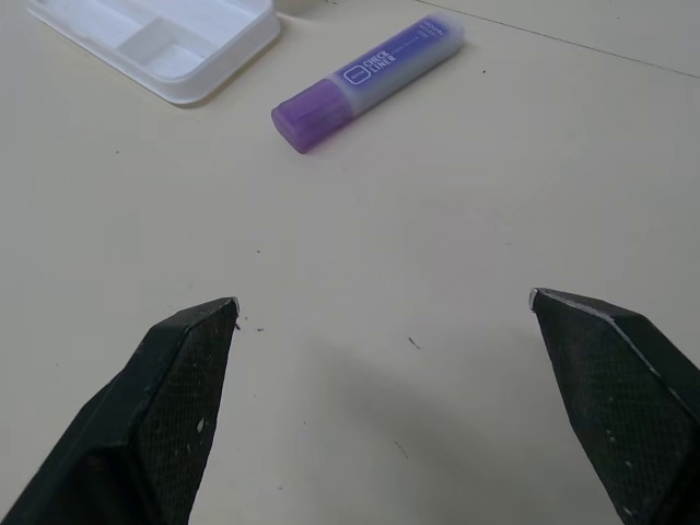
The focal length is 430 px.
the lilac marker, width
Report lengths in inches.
Approx. 0.9 inches.
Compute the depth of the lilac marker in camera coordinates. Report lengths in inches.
Approx. 8.4 inches.
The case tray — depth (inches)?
Approx. 10.5 inches.
